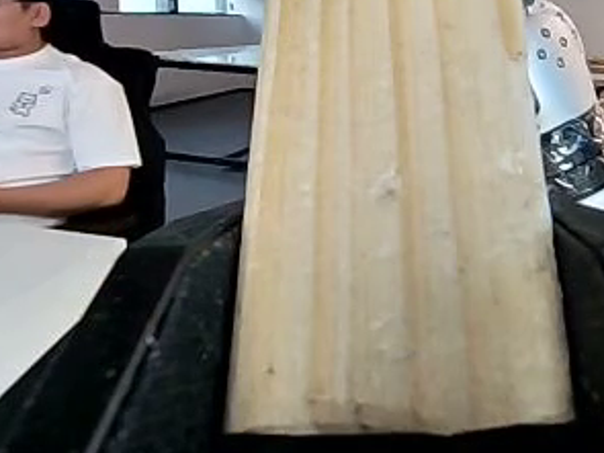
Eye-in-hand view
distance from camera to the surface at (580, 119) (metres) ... 0.276
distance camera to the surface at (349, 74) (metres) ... 0.079
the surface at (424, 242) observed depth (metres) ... 0.070
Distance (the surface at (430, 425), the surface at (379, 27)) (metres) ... 0.049
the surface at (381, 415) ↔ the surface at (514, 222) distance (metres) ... 0.026
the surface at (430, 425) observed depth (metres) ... 0.064
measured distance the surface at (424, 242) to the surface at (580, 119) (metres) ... 0.242
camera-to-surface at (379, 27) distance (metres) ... 0.080
